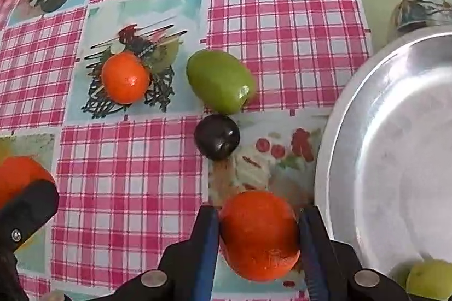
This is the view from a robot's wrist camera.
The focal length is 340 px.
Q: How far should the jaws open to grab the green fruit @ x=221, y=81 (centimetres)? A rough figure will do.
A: I'd put it at 4 cm.
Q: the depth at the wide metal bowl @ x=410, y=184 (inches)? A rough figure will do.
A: Approximately 8 in.
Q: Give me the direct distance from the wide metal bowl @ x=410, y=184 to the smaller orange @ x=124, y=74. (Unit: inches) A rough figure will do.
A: They're about 8 in apart.
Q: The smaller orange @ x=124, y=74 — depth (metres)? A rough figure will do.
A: Close to 0.22 m.
